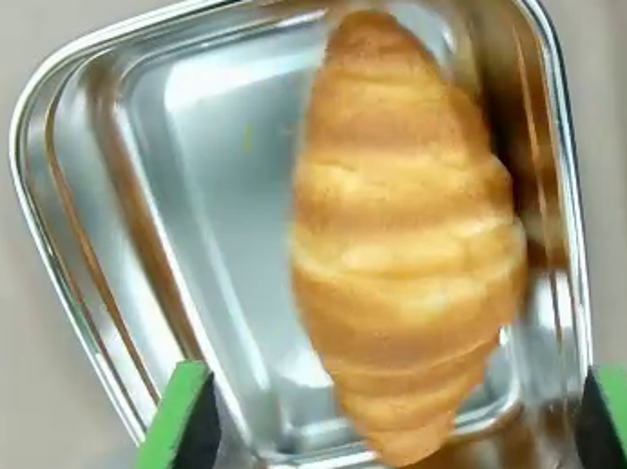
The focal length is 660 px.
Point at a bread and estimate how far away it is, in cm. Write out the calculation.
Location: (406, 272)
Opposite edges: (290, 239), (524, 239)
Size in the image = 524 − 290 = 234 px
Real size ≈ 6.3 cm
Depth = focal length × real size / size in the image = 660 × 6.3 / 234 = 17.8 cm
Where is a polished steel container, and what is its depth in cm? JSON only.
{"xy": [71, 218], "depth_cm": 15.0}
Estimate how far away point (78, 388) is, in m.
0.221
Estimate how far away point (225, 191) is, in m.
0.197
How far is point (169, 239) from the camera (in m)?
0.198
